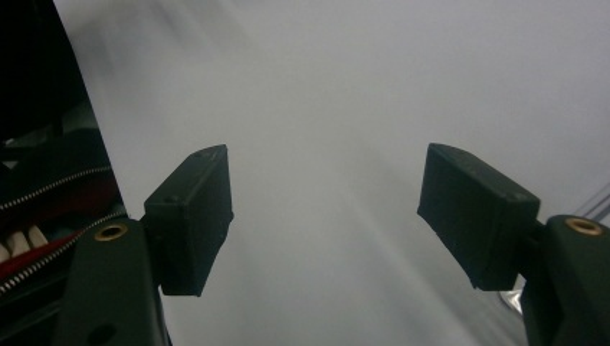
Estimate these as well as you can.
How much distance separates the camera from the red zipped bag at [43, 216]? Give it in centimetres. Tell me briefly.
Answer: The red zipped bag at [43, 216] sits 26.0 centimetres from the camera.
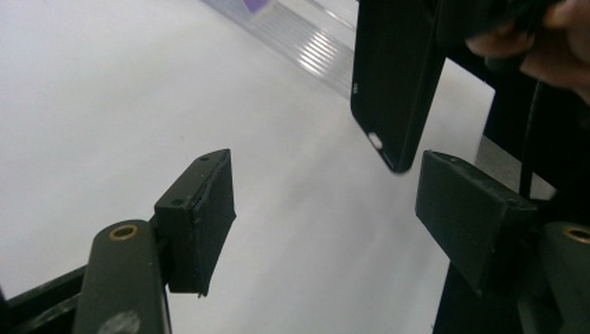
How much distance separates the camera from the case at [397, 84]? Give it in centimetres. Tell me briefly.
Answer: The case at [397, 84] sits 18.6 centimetres from the camera.
